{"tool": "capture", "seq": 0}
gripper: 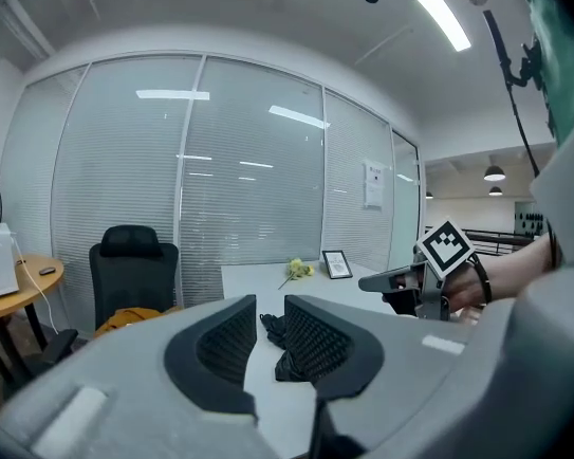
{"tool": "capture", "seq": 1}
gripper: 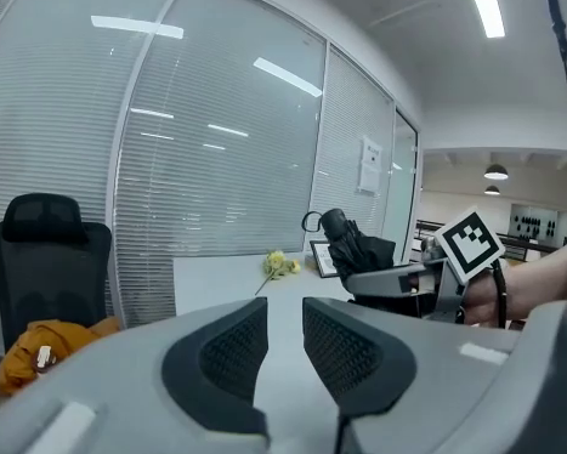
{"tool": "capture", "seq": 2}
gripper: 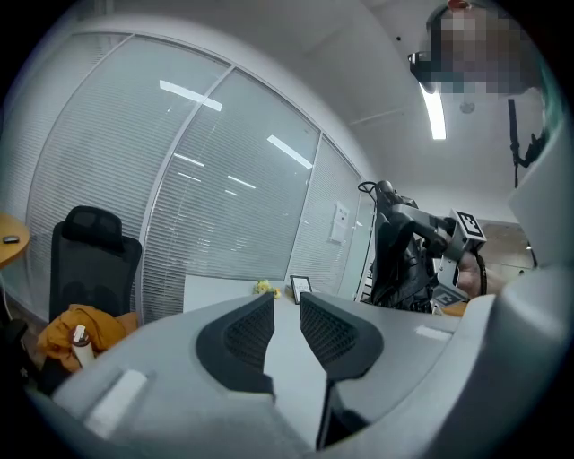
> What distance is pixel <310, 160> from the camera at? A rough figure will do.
51 in.
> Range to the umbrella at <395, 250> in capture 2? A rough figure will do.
5 in.
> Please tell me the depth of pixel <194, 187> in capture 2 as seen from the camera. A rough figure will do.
29 in.
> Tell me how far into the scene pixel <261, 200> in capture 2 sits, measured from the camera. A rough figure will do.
40 in.
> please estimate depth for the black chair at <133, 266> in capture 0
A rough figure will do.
25 in.
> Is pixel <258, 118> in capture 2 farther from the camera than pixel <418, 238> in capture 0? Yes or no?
No.
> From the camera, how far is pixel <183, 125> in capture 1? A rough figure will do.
29 in.
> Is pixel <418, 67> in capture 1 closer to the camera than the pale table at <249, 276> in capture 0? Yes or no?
No.
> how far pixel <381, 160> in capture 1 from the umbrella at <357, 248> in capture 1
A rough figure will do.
72 in.
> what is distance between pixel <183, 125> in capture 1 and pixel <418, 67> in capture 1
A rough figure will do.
137 in.
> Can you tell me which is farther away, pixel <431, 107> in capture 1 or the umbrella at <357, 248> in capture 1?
Pixel <431, 107> in capture 1.
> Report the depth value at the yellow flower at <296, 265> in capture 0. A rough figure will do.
38 in.
